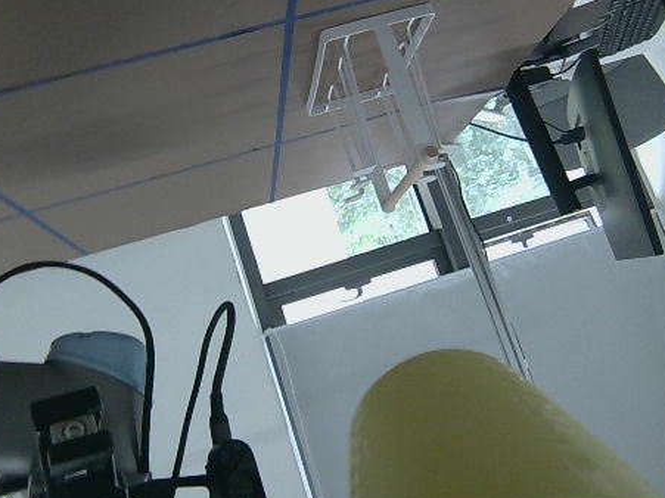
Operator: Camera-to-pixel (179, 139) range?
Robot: 918 mm
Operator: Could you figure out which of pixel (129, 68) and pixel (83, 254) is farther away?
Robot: pixel (83, 254)
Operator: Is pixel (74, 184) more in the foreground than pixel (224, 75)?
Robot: no
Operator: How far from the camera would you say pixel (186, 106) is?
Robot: 819 mm
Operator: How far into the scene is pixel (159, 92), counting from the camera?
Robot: 754 mm
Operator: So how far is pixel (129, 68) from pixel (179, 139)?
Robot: 244 mm
